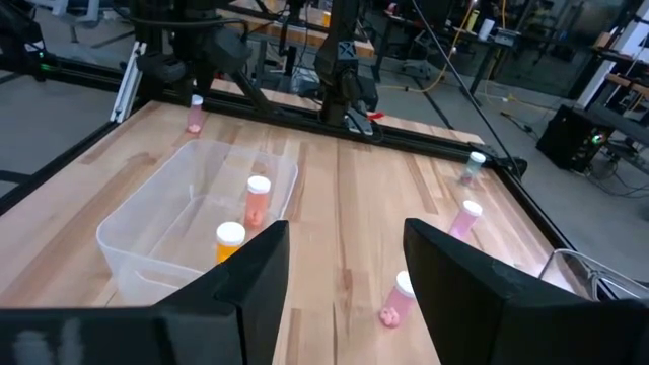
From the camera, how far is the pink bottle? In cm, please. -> About 37.3 cm.
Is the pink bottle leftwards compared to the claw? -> Yep.
